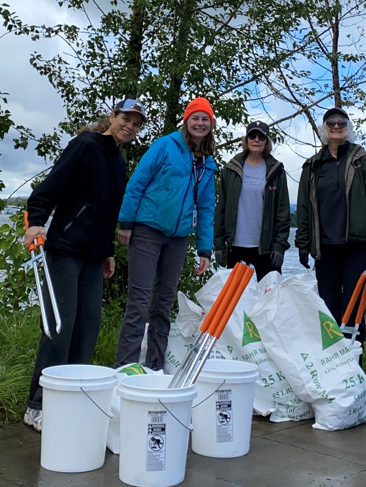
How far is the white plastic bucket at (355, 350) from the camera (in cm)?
375.4
